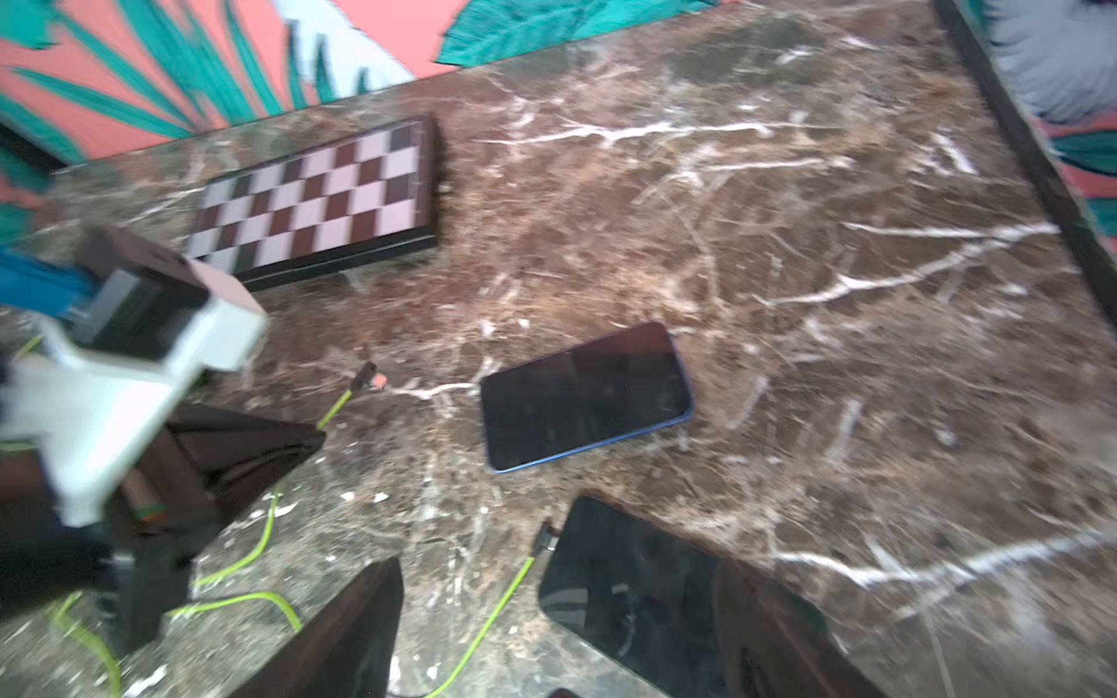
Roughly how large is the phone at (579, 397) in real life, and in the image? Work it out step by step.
Physical size ≈ 14.4 cm
Edge pixels: (485, 426), (682, 367)
Size in pixels = √((682 − 485)² + (426 − 367)²) = 206 px
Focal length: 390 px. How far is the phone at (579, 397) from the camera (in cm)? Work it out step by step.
Distance = focal length × physical size / size in pixels = 390 × 14.4 / 206 = 27.3 cm
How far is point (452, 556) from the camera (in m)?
0.263
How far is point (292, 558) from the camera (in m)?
0.288
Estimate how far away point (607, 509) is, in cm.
24.7
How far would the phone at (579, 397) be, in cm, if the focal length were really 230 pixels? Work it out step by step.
Distance = focal length × physical size / size in pixels = 230 × 14.4 / 206 = 16.1 cm
